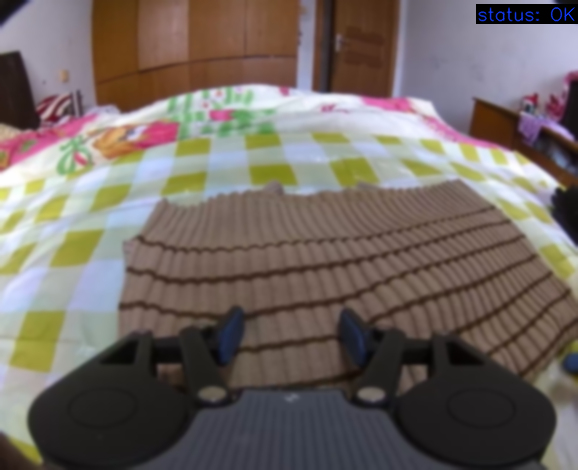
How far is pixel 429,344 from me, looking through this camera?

8.4 centimetres or so.

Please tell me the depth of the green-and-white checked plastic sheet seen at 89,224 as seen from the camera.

The green-and-white checked plastic sheet seen at 89,224 sits about 24.6 centimetres away.

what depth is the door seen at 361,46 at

206.3 centimetres.

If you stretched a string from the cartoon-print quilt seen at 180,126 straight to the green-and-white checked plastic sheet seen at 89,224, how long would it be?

It comes to 28.2 centimetres.

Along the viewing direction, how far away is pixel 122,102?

Estimated at 165.7 centimetres.

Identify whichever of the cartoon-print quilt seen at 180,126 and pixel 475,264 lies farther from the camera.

The cartoon-print quilt seen at 180,126, it's more distant.

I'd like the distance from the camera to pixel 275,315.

Estimated at 14.9 centimetres.

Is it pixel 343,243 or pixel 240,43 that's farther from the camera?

Pixel 240,43 is the farther one.

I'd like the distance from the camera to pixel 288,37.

I'd say 166.8 centimetres.

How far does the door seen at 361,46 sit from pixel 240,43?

~119.8 centimetres

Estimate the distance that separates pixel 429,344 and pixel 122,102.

~235.4 centimetres

